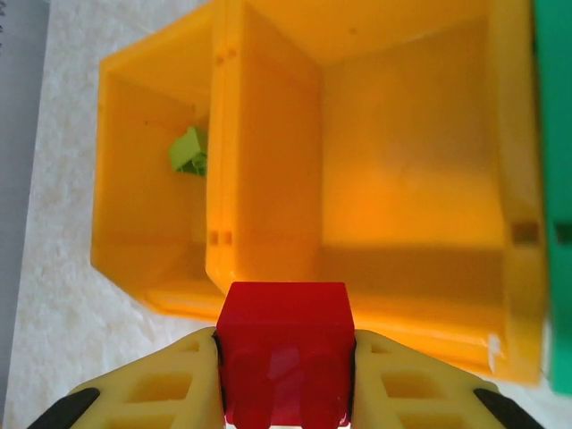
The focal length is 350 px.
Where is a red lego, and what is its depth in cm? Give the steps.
Position in the image: (284, 353)
Edges: (219, 355), (352, 355)
Size in the image = 352 - 219 = 133 px
Physical size ≈ 3.0 cm
Distance = focal length * physical size / size in the image = 350 * 3.0 / 133 = 7.9 cm
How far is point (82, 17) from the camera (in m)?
0.438
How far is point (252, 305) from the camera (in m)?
0.083
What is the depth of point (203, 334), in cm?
8.1
